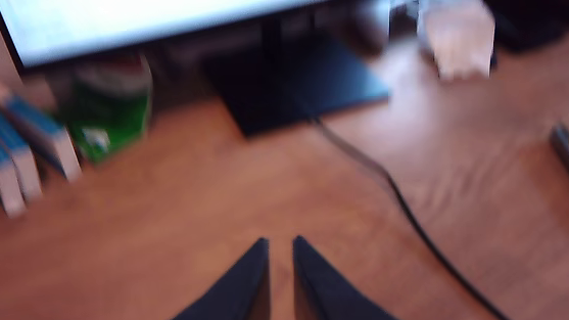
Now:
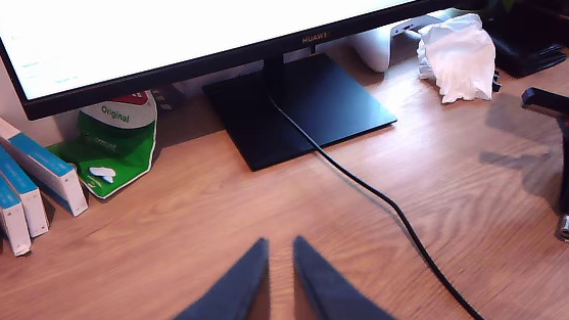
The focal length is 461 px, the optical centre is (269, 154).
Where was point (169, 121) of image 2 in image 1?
[163, 86]
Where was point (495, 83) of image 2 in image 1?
[494, 61]
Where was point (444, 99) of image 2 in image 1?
[442, 75]
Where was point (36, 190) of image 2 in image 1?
[29, 153]
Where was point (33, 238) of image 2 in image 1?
[25, 197]
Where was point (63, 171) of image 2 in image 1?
[57, 135]
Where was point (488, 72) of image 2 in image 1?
[486, 48]
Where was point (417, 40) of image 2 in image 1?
[416, 17]
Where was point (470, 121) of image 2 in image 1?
[466, 96]
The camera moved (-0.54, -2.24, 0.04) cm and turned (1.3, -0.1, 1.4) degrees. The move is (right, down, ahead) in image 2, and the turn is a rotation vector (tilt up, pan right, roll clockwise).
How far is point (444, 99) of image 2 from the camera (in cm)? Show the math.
Match in image 1: (442, 75)
Lens distortion: small
Without the rotation = (442, 75) rotated by (-1.3, 0.1, -1.4) degrees = (440, 81)
Parallax in y = 81 − 99 = -18 px
Pixels from centre = 81 − 154 = -73 px
Depth = (focal length × move down − pixels from centre × move ahead) / parallax = (461 × (-2.24) − (-73) × 0.04) / (-18) = (-1032.64 − (-2.92)) / (-18) = -1029.72 / (-18) = 57.2 cm
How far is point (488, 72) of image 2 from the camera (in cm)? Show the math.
Match in image 1: (486, 48)
Lens distortion: small
Without the rotation = (486, 48) rotated by (-1.3, 0.1, -1.4) degrees = (483, 54)
Parallax in y = 54 − 72 = -18 px
Pixels from centre = 54 − 154 = -100 px
Depth = (focal length × move down − pixels from centre × move ahead) / parallax = (461 × (-2.24) − (-100) × 0.04) / (-18) = (-1032.64 − (-4)) / (-18) = -1028.64 / (-18) = 57.1 cm
